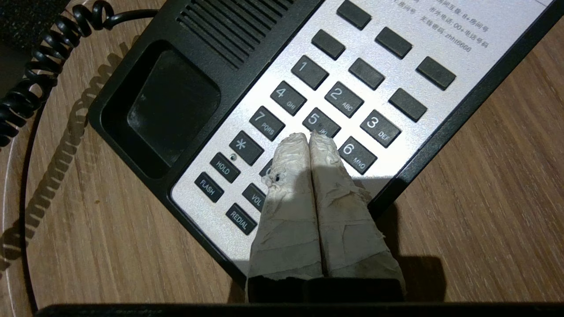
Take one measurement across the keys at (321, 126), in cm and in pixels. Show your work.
Real size ≈ 1.4 cm
Edge pixels: (308, 115), (333, 135)
Size in the image = sqrt((333 - 308)^2 + (135 - 115)^2) = 32 px
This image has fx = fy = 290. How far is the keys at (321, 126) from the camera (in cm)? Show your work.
Distance = focal length * real size / size in the image = 290 * 1.4 / 32 = 12.7 cm
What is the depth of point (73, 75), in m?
0.201
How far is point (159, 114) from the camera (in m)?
0.158
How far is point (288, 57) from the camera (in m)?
0.131
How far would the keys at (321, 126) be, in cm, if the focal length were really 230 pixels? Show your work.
Distance = focal length * real size / size in the image = 230 * 1.4 / 32 = 10.1 cm
